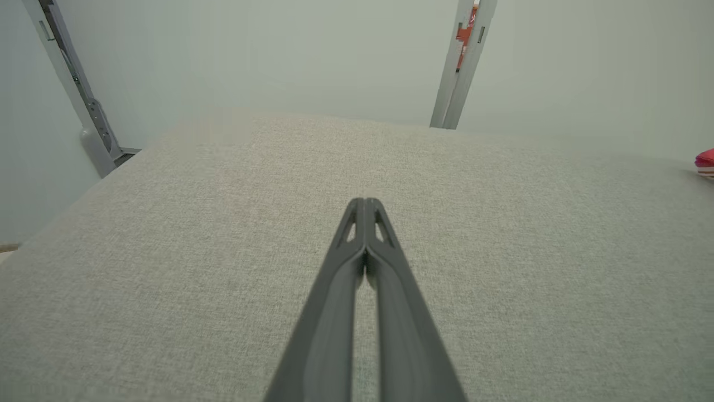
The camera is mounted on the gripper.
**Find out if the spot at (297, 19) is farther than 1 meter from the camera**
No

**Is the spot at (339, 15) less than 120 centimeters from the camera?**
Yes

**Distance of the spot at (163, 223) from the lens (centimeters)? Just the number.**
23.4

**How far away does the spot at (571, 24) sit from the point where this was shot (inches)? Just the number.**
23.3

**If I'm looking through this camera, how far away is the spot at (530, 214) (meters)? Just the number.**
0.271

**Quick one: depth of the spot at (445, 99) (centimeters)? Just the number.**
72.0

